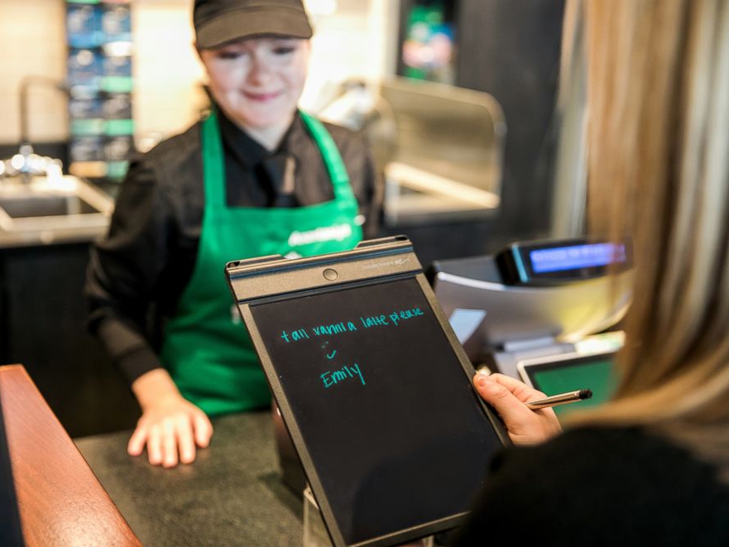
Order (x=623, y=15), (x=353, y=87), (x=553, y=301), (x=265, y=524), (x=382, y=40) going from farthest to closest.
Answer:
(x=382, y=40), (x=353, y=87), (x=553, y=301), (x=265, y=524), (x=623, y=15)

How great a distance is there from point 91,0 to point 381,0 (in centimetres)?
145

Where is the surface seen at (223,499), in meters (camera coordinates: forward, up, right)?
(1.23, -0.32, -0.20)

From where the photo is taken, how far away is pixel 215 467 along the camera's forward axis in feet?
4.32

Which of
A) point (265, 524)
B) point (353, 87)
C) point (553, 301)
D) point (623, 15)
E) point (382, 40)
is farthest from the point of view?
point (382, 40)

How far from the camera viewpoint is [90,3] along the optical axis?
329 centimetres

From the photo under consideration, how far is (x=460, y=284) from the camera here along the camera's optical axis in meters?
1.32

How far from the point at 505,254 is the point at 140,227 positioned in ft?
2.24

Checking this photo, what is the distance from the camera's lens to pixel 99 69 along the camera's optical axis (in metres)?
3.37

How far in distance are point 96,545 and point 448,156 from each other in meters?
2.70

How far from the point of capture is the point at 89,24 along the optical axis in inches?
130

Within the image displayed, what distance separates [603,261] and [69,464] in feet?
2.93

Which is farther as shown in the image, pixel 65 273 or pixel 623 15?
pixel 65 273

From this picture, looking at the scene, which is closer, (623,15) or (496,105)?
(623,15)

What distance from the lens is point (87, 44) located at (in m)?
3.32

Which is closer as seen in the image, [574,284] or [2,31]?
[574,284]

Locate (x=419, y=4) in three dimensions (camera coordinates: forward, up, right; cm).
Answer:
(440, 136, 28)

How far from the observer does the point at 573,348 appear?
4.89 ft

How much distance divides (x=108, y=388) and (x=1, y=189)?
2.94ft

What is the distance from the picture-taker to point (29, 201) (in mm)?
3039

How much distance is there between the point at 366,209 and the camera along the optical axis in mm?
1878

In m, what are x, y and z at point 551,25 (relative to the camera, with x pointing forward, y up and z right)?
(4.73, 1.35, 1.02)

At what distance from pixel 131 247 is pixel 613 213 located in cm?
111
